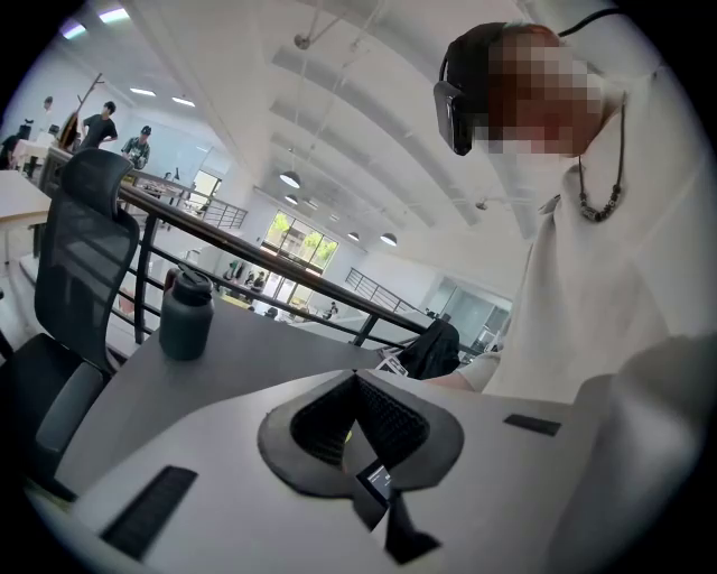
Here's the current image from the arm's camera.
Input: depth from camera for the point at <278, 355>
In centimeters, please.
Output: 51.6
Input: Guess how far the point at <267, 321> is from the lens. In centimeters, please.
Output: 64.3
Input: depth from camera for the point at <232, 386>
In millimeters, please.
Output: 324
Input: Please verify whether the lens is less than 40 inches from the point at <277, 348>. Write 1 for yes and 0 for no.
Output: 1
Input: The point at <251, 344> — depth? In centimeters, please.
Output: 48.6
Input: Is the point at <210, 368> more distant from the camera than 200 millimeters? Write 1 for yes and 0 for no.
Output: 1
